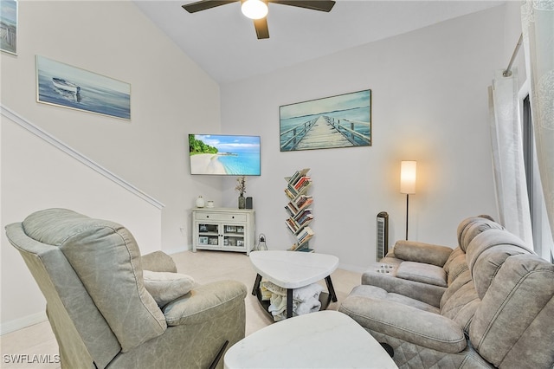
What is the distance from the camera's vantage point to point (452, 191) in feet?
9.86

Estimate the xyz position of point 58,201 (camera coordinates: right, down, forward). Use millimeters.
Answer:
(-1842, 142, 2391)

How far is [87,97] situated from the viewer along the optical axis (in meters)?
3.50

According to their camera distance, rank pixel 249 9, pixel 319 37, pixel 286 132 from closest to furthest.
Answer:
pixel 249 9
pixel 319 37
pixel 286 132

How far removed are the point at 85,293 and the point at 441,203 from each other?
3208mm

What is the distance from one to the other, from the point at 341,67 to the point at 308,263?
8.55 ft

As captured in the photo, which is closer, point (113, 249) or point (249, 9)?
point (113, 249)

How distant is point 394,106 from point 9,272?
3.94m

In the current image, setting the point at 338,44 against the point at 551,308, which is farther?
the point at 338,44

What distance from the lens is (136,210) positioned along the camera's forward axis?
2.92m

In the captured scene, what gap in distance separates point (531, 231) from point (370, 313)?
1.27 meters

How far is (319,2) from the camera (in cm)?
229

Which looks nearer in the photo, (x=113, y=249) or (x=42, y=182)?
(x=113, y=249)

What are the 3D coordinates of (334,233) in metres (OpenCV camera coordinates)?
(0.78, 0.66, 3.82)

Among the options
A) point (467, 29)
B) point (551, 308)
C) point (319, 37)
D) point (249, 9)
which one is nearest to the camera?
point (551, 308)

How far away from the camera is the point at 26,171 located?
2213mm

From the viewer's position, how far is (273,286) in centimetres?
236

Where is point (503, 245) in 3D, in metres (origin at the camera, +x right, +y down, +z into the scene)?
(1.05, 0.28, 1.32)

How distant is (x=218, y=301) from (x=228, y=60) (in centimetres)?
399

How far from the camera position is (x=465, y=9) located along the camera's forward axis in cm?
284

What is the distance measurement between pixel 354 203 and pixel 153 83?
3.38 meters

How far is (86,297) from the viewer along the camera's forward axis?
110cm

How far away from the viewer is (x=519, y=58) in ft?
7.16
